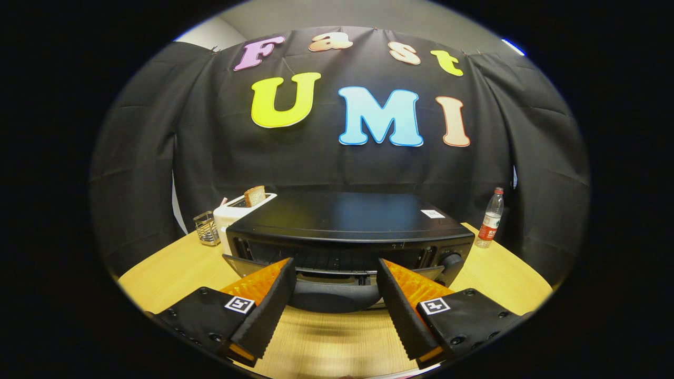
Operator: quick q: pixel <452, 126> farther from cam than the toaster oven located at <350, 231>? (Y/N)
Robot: Y
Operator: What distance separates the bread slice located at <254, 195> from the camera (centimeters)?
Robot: 41.6 cm
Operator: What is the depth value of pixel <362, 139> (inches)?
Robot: 25.2 in
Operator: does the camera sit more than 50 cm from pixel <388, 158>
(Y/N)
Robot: Y
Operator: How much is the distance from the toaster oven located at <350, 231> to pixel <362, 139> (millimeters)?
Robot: 541 mm
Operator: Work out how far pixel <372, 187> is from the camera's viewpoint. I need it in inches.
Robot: 26.3 in
